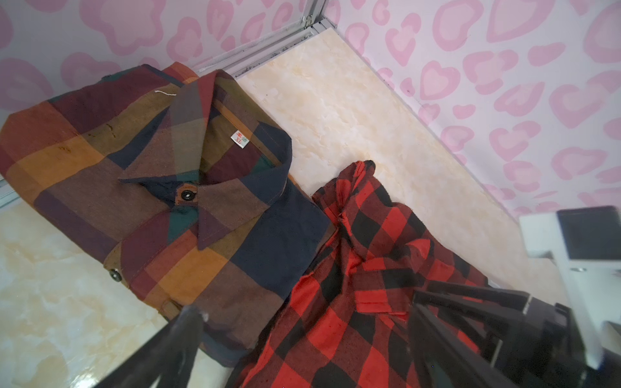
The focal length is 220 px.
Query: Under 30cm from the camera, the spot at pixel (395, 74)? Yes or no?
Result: no
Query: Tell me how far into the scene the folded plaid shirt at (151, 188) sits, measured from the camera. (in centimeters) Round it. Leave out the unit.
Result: 21
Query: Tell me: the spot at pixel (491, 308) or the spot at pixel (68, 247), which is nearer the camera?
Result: spot at pixel (491, 308)
